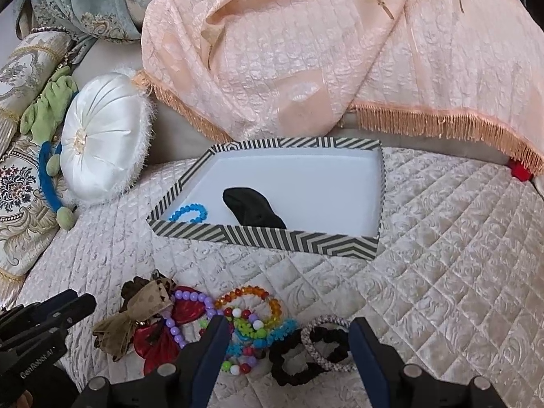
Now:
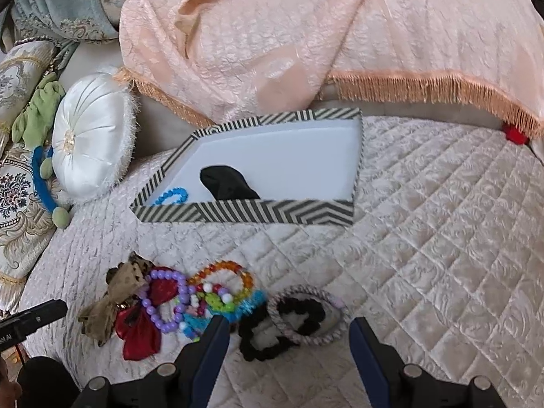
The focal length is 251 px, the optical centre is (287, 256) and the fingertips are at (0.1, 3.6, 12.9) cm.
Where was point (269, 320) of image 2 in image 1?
[301, 348]
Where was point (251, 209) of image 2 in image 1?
[279, 237]
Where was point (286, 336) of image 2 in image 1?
[318, 363]
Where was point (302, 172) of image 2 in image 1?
[325, 201]
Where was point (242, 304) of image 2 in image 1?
[274, 332]
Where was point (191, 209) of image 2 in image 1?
[215, 230]
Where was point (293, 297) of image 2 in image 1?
[322, 327]
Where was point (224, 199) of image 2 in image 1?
[252, 225]
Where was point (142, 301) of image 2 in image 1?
[166, 321]
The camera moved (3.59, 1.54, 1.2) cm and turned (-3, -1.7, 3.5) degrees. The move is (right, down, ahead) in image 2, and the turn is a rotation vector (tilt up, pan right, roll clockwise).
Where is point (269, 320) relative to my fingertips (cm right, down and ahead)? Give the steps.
In image 1: (301, 348)
Lens distortion: small
With the camera's turn undone = (301, 348) rotated by (3, 1.7, -3.5) degrees = (313, 332)
Shift in x = 313 - 269 = 44 px
Pixels from centre = 313 - 287 = 26 px
Depth = (focal length · move right - pixels from centre · move ahead) / shift = (251 · 3.59 - 26 · 1.2) / 44 = (901.09 - 31.2) / 44 = 869.89 / 44 = 19.8 cm
Right of the camera ≈ -1.4 cm
Down from the camera ≈ 5.2 cm
From the fingertips = (right, down, depth) - fingertips = (-1.4, 5.2, 19.8) - (0.1, 3.6, 12.9) = (-1.5, 1.6, 6.9) cm
Between the fingers? no
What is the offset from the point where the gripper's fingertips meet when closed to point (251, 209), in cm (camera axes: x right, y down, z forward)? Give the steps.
In image 1: (279, 237)
Lens distortion: small
With the camera's turn undone = (279, 237) rotated by (3, 1.7, -3.5) degrees = (285, 224)
Shift in x = 285 - 251 = 34 px
Pixels from centre = 285 - 287 = -2 px
Depth = (focal length · move right - pixels from centre · move ahead) / shift = (251 · 3.59 - (-2) · 1.2) / 34 = (901.09 - (-2.4)) / 34 = 903.49 / 34 = 26.6 cm
Right of the camera = (x - centre x) · depth / focal length = (251 - 287) · 26.6 / 251 = -3.8 cm
Down from the camera = (y - centre y) · depth / focal length = (209 - 256) · 26.6 / 251 = -5.0 cm
From the fingertips = (right, down, depth) - fingertips = (-3.8, -5.0, 26.6) - (0.1, 3.6, 12.9) = (-3.9, -8.6, 13.7) cm
Between the fingers? no
